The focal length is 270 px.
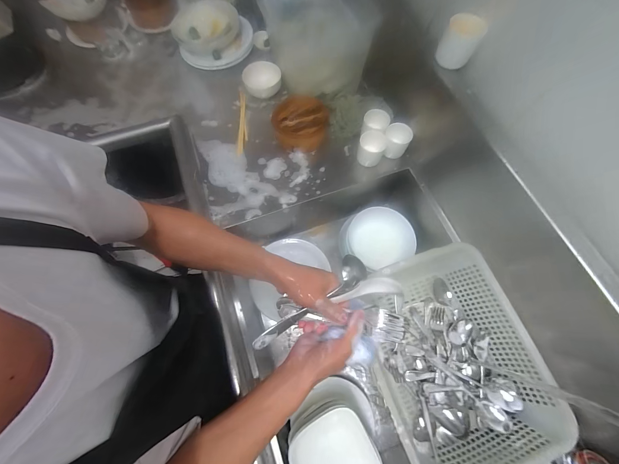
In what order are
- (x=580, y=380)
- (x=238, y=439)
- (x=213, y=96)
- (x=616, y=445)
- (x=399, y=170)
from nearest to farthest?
(x=238, y=439)
(x=616, y=445)
(x=580, y=380)
(x=399, y=170)
(x=213, y=96)

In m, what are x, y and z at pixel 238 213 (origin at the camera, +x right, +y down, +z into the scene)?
(-0.175, -0.046, 0.658)

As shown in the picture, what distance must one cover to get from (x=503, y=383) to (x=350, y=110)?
0.74m

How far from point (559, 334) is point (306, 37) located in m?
1.00

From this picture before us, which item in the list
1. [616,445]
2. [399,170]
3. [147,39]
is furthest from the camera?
[147,39]

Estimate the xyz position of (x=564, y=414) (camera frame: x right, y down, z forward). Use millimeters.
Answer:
(465, 332, 493)

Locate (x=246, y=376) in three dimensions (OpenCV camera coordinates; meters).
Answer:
(-0.120, 0.275, 0.510)

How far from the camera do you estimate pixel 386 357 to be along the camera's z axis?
23.85 inches

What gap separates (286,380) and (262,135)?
2.022 feet

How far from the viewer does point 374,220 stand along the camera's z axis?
2.640 ft

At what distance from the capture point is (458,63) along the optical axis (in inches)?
21.15

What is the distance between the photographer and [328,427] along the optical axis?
53.1 cm

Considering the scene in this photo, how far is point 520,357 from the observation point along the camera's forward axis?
1.780 ft

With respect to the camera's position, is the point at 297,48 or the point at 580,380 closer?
the point at 580,380

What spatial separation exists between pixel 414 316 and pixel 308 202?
374 millimetres

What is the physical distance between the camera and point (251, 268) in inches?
15.73

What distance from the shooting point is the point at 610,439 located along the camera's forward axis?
1.512 ft

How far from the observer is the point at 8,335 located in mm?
155

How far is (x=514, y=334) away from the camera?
0.55 meters

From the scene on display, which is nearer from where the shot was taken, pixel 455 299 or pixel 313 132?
pixel 455 299

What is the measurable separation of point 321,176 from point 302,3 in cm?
52.9

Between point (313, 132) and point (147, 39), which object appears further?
point (147, 39)

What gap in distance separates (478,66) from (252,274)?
0.60m
